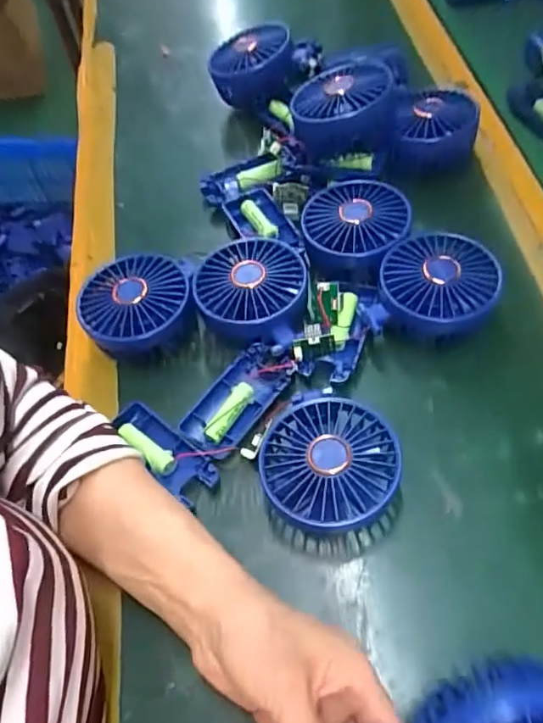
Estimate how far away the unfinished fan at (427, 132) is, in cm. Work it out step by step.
Edge pixels: (390, 132), (477, 132)
Actual span ≈ 7.8 cm
Span in pixels = 477 − 390 = 87 px
Focal length ≈ 520 px
Distance from the camera = focal length × actual span ÷ span in pixels = 520 × 7.8 ÷ 87 = 46.6 cm
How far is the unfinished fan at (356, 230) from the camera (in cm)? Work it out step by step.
Edge pixels: (300, 227), (411, 227)
Actual span ≈ 8.9 cm
Span in pixels = 411 − 300 = 111 px
Distance from the camera = focal length × actual span ÷ span in pixels = 520 × 8.9 ÷ 111 = 41.7 cm
